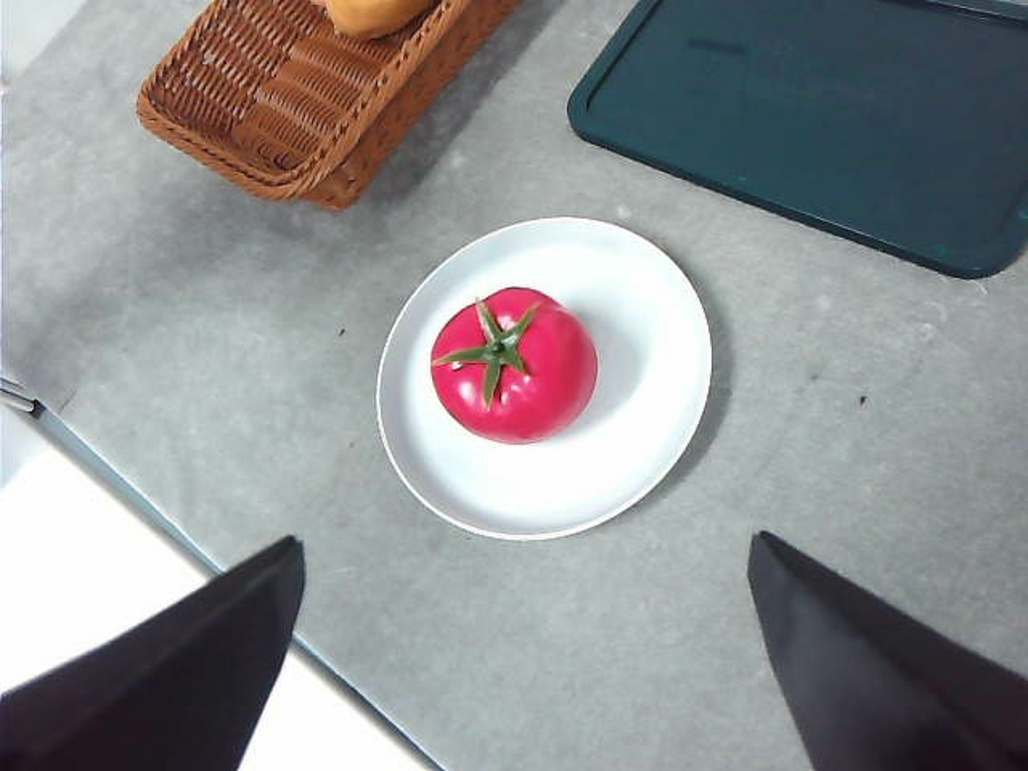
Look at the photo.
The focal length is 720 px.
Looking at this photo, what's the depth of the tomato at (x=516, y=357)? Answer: roughly 34.4 cm
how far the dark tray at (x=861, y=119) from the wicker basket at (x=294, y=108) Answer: roughly 38.4 cm
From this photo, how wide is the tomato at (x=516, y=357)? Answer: roughly 8.1 cm
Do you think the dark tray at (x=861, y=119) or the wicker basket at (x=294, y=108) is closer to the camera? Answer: the dark tray
